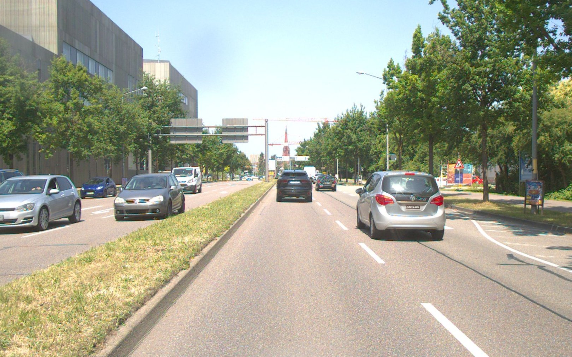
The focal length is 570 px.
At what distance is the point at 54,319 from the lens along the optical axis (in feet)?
16.3

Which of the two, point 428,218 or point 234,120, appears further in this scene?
point 234,120

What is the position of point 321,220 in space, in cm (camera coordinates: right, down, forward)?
(115, 131, 1861)

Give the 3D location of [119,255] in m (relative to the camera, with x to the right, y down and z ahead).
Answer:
(-2.54, 1.12, 8.84)

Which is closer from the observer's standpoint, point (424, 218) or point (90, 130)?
point (424, 218)

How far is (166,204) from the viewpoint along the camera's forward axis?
18.8 metres

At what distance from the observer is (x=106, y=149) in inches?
2111

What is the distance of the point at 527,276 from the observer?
28.1 feet

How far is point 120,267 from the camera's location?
7.80m

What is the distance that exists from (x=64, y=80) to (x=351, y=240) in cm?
3754

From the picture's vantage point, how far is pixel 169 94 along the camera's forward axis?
75.4m

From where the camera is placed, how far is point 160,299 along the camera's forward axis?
6.22m

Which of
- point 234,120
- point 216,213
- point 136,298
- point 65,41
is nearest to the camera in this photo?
point 136,298

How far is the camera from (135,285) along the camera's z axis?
259 inches

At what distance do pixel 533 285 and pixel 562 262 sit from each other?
2455 millimetres

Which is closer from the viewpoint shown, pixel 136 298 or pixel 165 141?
pixel 136 298

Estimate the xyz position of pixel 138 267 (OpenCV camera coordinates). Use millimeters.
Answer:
(-1994, 1152, 7824)

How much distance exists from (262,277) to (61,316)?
3.67m

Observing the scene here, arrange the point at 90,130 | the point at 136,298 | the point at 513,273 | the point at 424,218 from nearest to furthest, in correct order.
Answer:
1. the point at 136,298
2. the point at 513,273
3. the point at 424,218
4. the point at 90,130

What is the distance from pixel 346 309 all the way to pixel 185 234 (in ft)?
19.0

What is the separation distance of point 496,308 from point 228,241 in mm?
7219

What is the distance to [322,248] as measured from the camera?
1164cm

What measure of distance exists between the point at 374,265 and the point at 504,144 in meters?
36.4
